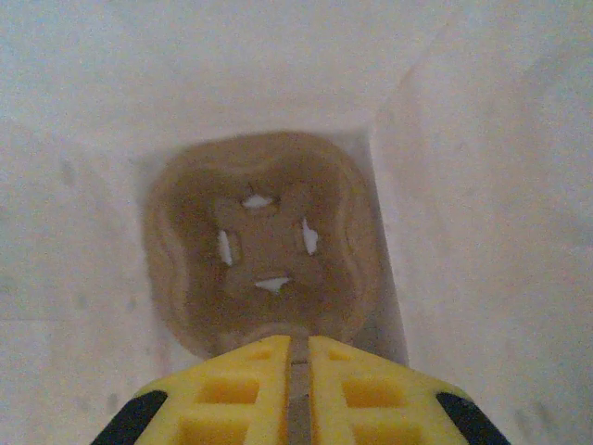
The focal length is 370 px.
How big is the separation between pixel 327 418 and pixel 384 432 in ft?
0.033

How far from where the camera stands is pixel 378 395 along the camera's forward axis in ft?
0.237

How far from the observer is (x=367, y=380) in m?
0.071

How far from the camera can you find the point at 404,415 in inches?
2.29

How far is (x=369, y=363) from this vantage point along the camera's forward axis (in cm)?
7.5

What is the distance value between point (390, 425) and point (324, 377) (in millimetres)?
15

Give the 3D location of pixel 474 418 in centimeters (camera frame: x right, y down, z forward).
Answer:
(2.8, 3.1, 5.7)

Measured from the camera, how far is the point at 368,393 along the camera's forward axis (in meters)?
0.072

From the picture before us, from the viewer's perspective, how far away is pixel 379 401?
0.072 metres

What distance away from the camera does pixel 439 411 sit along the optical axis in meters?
0.058

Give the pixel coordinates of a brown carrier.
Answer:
(264, 251)

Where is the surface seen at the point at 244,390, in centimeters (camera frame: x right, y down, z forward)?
(-1.0, 3.3, 7.2)

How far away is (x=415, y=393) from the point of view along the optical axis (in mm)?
64
